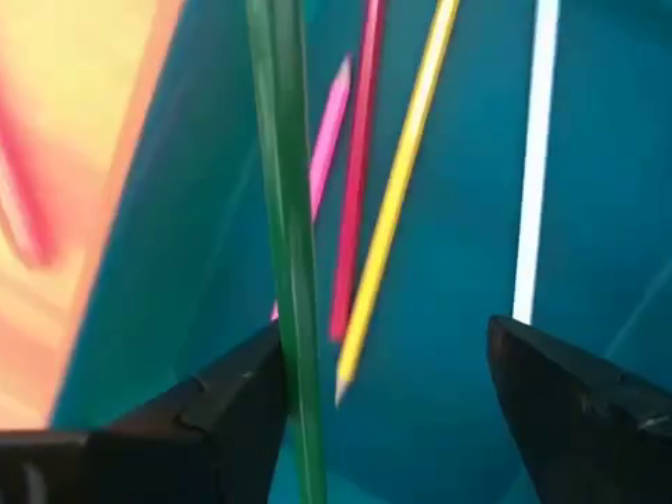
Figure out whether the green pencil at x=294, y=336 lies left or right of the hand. Left.
